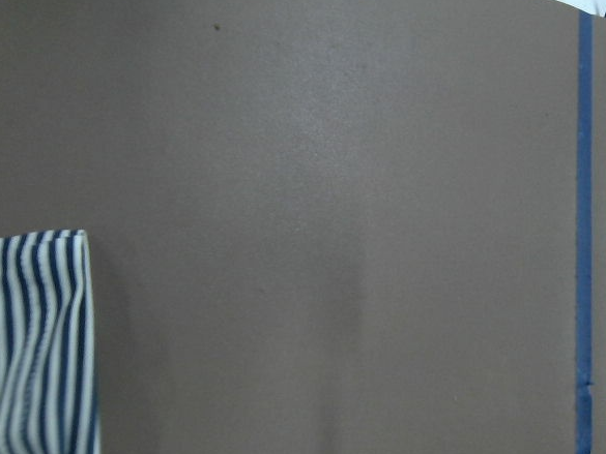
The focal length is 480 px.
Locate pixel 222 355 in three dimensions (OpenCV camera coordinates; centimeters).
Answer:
(-3.5, 5.6, 20.8)

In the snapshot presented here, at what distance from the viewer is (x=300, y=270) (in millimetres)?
224

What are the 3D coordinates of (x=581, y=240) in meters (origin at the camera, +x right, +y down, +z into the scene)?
(0.157, 0.008, 0.267)

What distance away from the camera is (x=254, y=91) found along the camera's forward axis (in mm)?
235

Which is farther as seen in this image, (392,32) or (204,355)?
(392,32)

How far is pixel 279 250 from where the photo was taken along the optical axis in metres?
0.223

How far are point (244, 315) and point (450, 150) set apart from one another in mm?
139

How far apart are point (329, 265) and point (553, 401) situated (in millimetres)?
138

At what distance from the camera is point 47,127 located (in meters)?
0.207

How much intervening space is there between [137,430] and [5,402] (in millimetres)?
49

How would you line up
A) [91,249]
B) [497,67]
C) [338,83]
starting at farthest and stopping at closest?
[497,67] → [338,83] → [91,249]

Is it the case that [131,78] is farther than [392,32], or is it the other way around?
[392,32]

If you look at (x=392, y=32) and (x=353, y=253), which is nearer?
(x=353, y=253)

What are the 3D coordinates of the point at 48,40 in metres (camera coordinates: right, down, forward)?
(-0.113, -0.083, 0.214)

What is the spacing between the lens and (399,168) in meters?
0.247

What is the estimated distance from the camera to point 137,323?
0.663 ft

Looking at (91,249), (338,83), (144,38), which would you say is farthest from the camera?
(338,83)

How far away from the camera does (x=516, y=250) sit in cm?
25.5

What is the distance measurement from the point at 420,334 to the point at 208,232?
11.3cm

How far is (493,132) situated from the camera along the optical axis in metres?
0.266

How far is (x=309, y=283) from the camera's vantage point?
0.224m

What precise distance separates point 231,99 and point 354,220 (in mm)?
83

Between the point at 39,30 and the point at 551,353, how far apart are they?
0.962 feet
